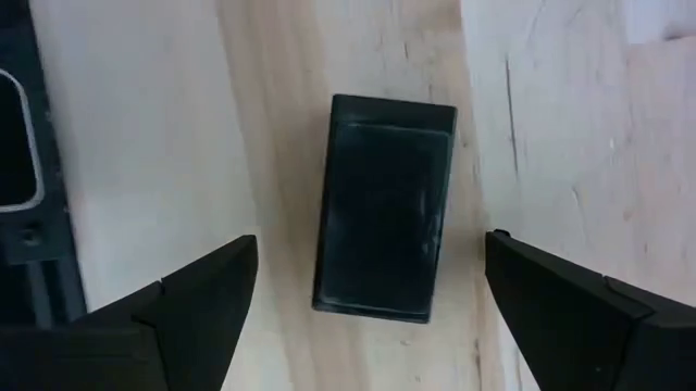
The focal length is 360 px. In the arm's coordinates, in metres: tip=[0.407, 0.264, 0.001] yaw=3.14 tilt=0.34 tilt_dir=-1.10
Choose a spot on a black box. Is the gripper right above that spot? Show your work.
Black box: at (383, 206)
Where the gripper would land: (380, 252)
Gap right in the picture ≈ 0.002 m
Gap up in the picture ≈ 0.015 m
Picture right, in the arm's axes = (cos(yaw), sin(yaw)) = (cos(3.14), sin(3.14)) = (-1.000, 0.002)
Picture up, in the arm's axes = (-sin(yaw), cos(yaw)) = (-0.002, -1.000)
Move = gap right × picture right + gap up × picture up = 0.002 × (-1.000, 0.002) + 0.015 × (-0.002, -1.000) = (-0.002, -0.015) m
New position = tip + move = (0.407, 0.264) + (-0.002, -0.015) = (0.405, 0.249) m
Length of the move = √((-0.002)² + (-0.015)²) = 0.015 m
Lined up (within 0.02 m)? 0.015 < 0.02, so yes
